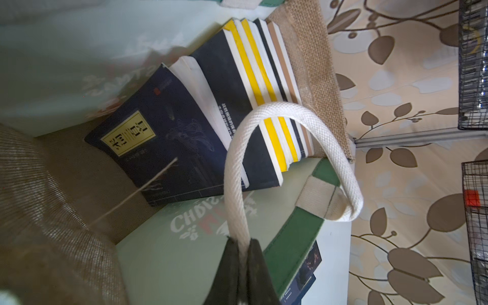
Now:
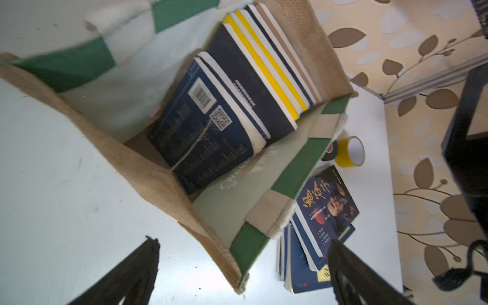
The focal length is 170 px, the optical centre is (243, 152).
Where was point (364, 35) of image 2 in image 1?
[354, 85]
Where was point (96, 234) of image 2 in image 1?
out of view
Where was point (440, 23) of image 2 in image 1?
[416, 95]
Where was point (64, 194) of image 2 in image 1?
out of view
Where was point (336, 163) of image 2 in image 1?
hidden
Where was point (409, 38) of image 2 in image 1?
[390, 99]
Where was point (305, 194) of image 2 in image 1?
hidden
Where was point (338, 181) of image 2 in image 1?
hidden
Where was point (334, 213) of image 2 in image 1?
hidden
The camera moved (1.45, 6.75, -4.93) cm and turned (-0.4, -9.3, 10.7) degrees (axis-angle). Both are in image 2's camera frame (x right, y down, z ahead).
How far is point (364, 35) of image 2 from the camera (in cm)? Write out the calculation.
Same point in image 1: (354, 85)
Lens distortion: small, but non-square pixels can throw off triangulation
Depth ≈ 51.6 cm
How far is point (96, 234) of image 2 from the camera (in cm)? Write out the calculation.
Same point in image 1: out of view, so can't triangulate
Depth ≈ 26.4 cm
